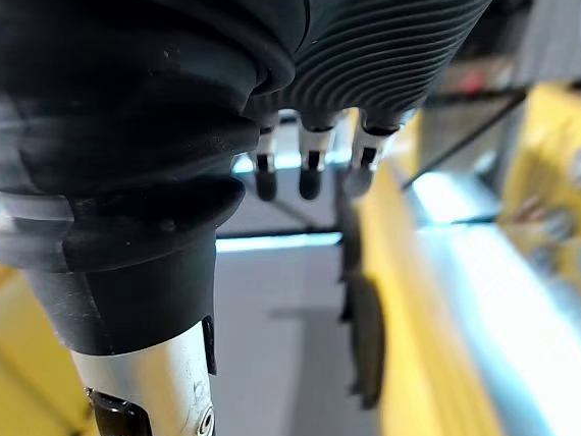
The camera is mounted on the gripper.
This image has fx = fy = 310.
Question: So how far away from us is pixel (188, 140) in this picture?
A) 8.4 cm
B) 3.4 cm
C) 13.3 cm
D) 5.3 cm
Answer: D) 5.3 cm

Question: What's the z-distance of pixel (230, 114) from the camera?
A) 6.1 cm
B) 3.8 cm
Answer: A) 6.1 cm

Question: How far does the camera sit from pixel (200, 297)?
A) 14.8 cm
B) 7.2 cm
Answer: B) 7.2 cm

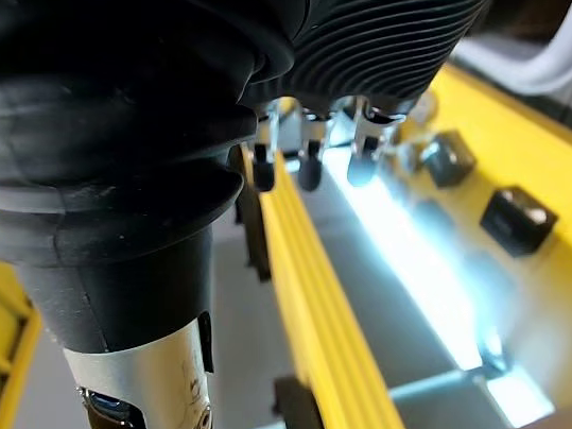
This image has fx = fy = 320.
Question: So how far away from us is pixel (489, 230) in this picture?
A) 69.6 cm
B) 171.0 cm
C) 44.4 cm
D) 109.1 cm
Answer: A) 69.6 cm

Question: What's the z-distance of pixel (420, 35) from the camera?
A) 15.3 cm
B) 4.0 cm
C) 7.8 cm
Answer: C) 7.8 cm

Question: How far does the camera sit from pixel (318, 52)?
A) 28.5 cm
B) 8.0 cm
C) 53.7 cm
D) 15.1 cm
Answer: B) 8.0 cm

